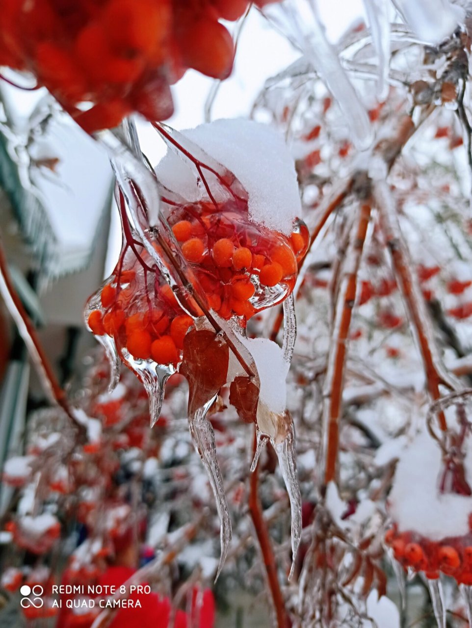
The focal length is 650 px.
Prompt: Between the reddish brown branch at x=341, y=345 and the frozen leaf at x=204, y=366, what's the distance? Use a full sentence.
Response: From the reddish brown branch at x=341, y=345 to the frozen leaf at x=204, y=366 it is 21.6cm.

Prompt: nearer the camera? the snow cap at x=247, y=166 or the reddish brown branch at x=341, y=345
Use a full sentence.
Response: Of the two, the snow cap at x=247, y=166 and the reddish brown branch at x=341, y=345, the one nearest the camera is the snow cap.

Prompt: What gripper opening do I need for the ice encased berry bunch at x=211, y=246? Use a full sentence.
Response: The ice encased berry bunch at x=211, y=246 has a width of 6.8cm.

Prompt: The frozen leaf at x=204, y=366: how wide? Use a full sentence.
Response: A gripper closing on the frozen leaf at x=204, y=366 needs an opening of about 1.5cm.

